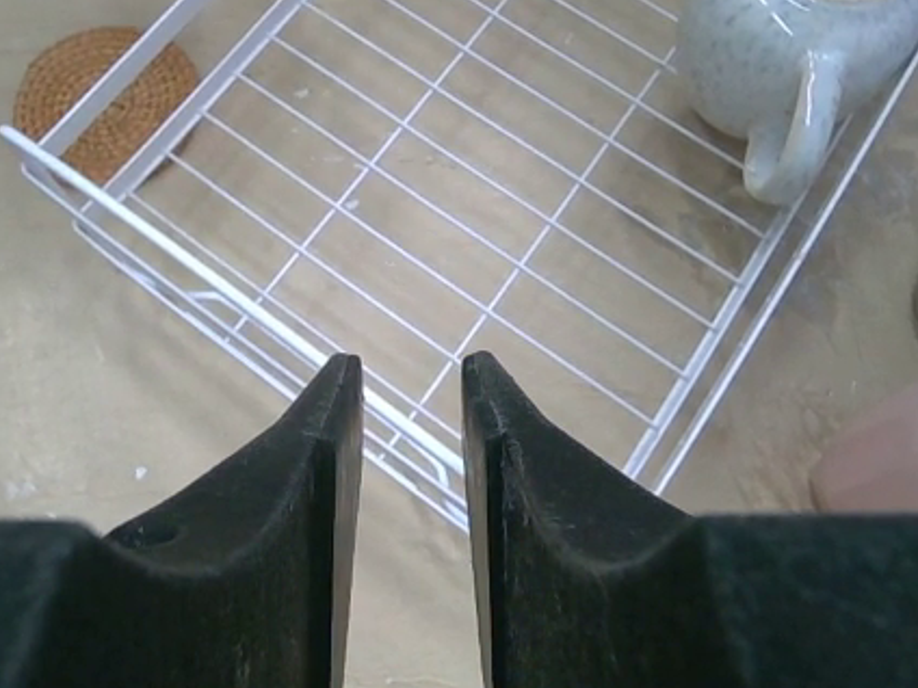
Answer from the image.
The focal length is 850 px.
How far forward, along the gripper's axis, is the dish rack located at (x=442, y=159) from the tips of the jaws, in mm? 247 mm ahead.
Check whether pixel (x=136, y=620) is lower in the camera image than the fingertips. Yes.
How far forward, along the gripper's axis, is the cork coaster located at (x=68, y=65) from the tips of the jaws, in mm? 295 mm ahead.
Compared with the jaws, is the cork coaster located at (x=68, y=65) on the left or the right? The cork coaster located at (x=68, y=65)? left.
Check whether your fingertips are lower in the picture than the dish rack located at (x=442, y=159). Yes.
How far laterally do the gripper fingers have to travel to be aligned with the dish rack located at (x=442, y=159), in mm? It's 15 mm right.
